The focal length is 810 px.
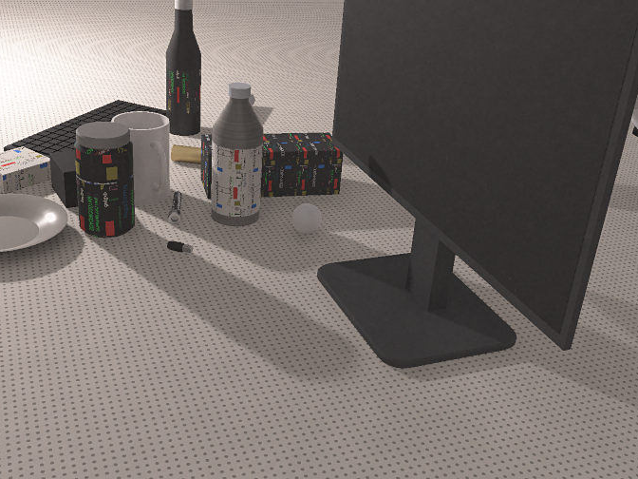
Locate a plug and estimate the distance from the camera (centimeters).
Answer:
[179, 247], 103.5 centimeters

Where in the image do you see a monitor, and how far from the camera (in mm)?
(483, 161), 784 mm

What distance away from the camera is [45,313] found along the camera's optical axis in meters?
0.894

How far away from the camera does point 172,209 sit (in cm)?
112.2

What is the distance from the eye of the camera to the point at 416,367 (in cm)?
85.8

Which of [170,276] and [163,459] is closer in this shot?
[163,459]

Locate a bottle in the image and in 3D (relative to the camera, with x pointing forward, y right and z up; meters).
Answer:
(236,161), at (1.076, -0.109, 0.104)

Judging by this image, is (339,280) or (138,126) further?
(138,126)

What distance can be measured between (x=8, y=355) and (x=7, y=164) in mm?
443

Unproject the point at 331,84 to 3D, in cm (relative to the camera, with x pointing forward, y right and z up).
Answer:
(177.3, 2.8, 33.9)

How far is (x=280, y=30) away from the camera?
2.188 metres

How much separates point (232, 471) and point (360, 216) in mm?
552

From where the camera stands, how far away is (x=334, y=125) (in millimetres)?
1105

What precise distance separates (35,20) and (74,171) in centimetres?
115.5

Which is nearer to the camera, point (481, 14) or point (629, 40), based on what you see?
point (629, 40)

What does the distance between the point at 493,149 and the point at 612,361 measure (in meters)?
0.300

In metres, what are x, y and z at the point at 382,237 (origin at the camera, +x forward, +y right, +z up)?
(1.125, 0.088, 0.003)

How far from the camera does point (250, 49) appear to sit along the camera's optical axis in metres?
1.983

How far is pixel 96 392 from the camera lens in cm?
78.0

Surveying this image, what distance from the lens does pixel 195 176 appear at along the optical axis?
126.5cm

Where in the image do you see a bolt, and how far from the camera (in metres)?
(176, 209), 1.111 metres
